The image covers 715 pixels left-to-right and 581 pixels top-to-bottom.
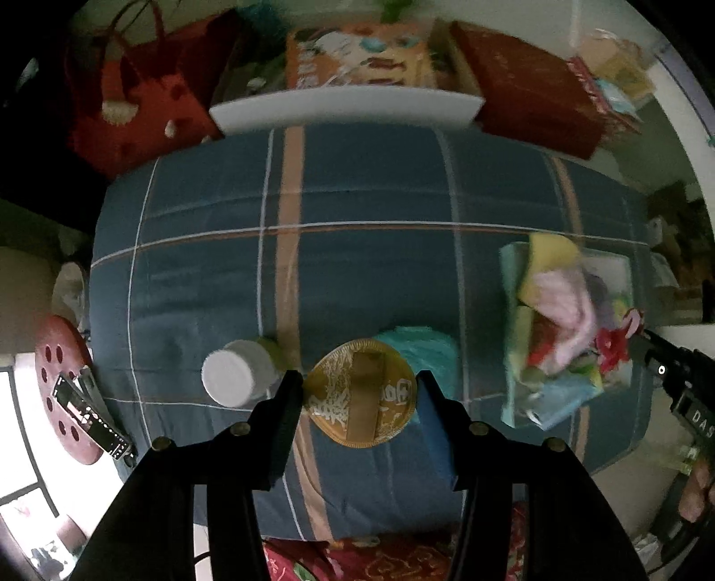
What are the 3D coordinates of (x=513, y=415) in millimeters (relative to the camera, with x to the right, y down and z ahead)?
(193, 133, 279)

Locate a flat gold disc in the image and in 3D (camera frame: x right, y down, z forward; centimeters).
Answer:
[359, 398], at (0.2, 3.8, 11.2)

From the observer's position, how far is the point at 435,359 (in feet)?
0.730

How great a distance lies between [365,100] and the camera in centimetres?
30.5

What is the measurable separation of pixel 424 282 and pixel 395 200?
0.106m

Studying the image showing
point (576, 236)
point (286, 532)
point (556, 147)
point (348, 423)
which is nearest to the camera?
point (348, 423)

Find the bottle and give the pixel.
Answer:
(236, 377)

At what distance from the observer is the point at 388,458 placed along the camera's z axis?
29.9 cm

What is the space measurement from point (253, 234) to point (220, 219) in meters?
0.052

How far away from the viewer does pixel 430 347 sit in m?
0.224

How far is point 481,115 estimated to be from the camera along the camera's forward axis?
36.5 cm

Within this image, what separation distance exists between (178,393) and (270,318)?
166mm

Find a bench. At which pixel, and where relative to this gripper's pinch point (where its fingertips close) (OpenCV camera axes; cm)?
(358, 188), offset (0.3, -18.0, 18.3)

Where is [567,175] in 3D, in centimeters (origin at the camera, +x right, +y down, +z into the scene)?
(37.0, -23.0, 33.2)

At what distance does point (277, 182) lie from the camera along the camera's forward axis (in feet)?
1.015

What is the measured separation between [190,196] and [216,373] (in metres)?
0.252

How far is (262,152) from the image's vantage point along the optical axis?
0.312 meters

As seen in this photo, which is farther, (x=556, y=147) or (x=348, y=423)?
(x=556, y=147)

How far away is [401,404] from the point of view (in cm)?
11.4

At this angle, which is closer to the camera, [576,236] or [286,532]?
[286,532]

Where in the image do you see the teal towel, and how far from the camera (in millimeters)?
[419, 348], 223 millimeters
